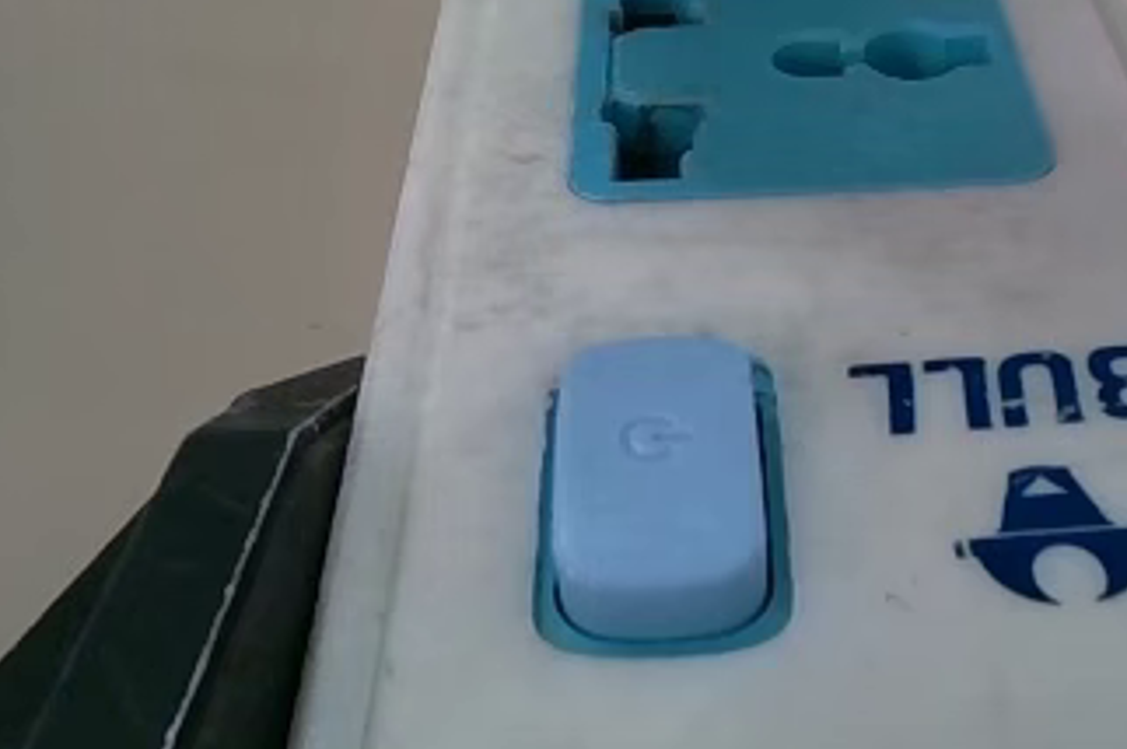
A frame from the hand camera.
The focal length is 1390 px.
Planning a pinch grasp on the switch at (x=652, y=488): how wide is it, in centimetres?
1.1 cm.
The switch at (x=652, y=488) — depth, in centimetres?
6.9 cm.
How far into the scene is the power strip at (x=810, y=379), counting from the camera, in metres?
0.077 m.
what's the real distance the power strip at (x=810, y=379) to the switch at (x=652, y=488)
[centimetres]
1.3 cm.
